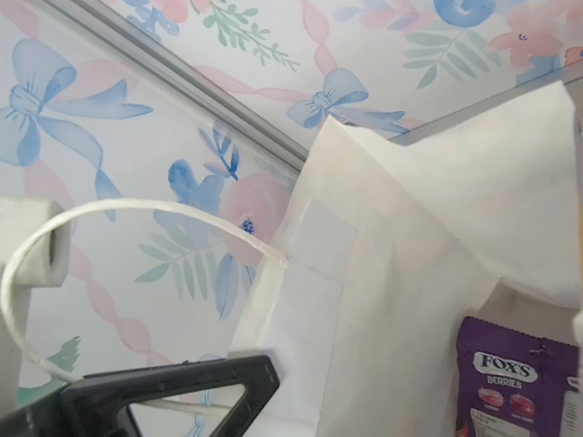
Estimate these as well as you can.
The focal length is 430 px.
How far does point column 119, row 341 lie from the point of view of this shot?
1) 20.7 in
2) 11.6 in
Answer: 1
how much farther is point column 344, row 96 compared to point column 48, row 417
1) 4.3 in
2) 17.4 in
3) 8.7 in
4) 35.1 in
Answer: 2
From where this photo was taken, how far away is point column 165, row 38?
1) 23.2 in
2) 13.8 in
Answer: 1
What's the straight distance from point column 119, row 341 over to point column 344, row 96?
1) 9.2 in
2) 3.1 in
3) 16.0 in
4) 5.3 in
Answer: 3
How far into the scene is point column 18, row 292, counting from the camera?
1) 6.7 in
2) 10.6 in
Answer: 1
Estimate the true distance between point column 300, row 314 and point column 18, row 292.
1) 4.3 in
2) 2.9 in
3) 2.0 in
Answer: 1
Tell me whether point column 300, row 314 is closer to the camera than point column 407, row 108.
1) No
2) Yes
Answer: 2
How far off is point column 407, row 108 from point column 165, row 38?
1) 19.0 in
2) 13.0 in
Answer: 2
